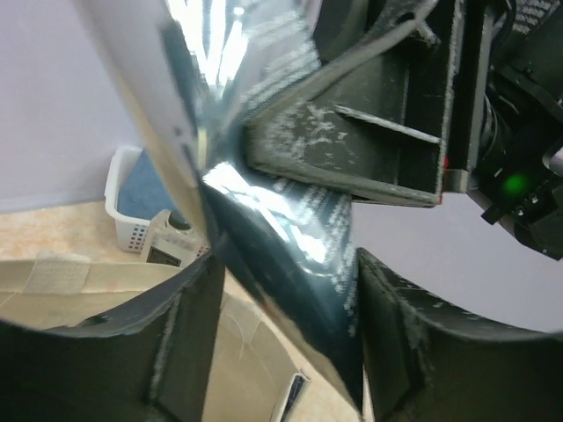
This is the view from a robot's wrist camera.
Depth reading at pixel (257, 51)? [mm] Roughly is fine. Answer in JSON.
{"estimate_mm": 82}
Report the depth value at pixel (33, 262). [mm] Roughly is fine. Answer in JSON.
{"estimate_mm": 232}
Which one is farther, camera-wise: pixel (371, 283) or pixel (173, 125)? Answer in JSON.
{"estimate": "pixel (371, 283)"}
